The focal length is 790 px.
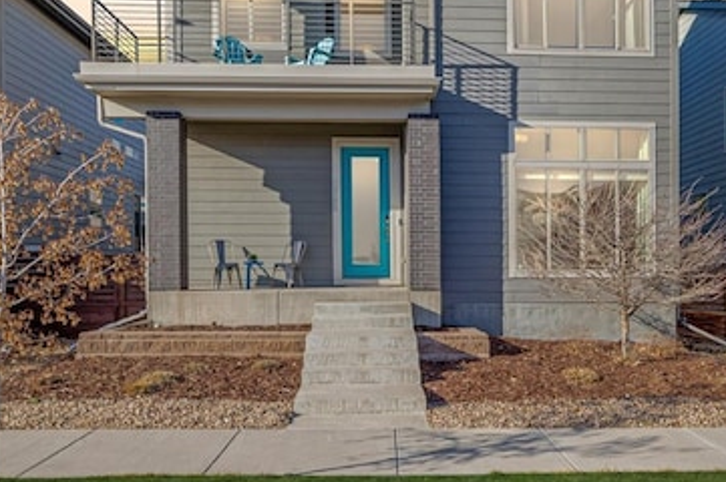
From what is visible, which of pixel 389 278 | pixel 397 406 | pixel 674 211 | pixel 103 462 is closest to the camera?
pixel 103 462

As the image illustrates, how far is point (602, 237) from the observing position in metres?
10.7

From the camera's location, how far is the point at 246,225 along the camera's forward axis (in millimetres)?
13800

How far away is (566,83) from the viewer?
12.5 meters

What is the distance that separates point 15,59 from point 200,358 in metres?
10.1

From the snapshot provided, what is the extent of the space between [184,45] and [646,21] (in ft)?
25.1

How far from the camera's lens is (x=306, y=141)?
13708mm

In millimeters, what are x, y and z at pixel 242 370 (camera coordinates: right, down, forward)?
(-1487, 1604, 10147)

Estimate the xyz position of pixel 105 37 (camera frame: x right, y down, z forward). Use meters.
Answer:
(-3.95, -3.16, 12.38)

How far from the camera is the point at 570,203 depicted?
1169 centimetres

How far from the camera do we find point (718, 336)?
13902mm

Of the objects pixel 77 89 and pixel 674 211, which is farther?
pixel 77 89

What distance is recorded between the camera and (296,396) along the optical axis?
884cm

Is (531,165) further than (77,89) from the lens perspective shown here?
No

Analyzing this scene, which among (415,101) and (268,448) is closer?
(268,448)

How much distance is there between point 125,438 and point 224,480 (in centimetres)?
180

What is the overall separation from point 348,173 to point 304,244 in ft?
4.69

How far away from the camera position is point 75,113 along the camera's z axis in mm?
21089

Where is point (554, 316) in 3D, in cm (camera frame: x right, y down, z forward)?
(304, 119, 1248)

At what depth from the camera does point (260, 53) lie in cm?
1336

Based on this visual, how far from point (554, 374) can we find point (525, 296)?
2.80m

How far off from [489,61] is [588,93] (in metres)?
1.69

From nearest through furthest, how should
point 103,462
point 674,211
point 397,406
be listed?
point 103,462, point 397,406, point 674,211
